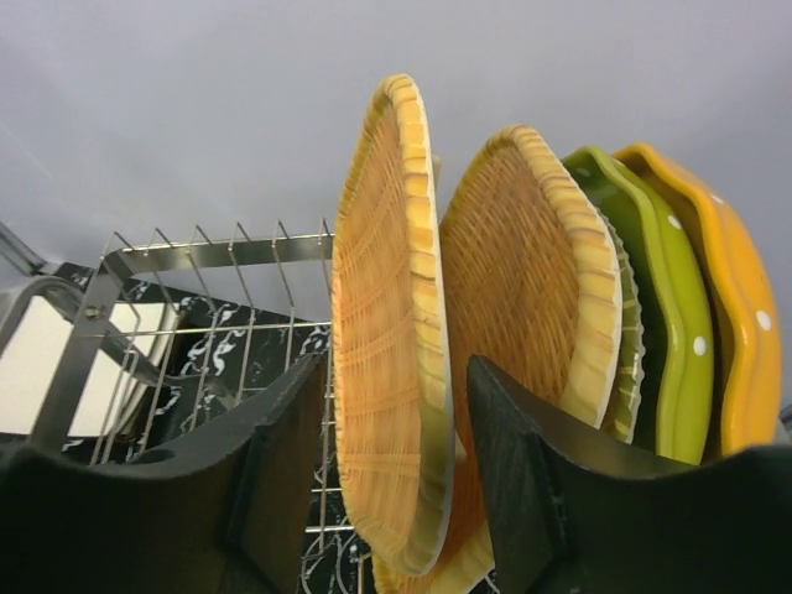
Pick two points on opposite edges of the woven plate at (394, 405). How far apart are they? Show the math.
True span ≈ 18.6 cm
Edge pixels: (381, 84), (400, 570)
Span in pixels = √((400 − 381)² + (570 − 84)²) = 486 px
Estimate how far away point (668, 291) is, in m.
0.159
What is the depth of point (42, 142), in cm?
58.1
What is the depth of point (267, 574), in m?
0.084
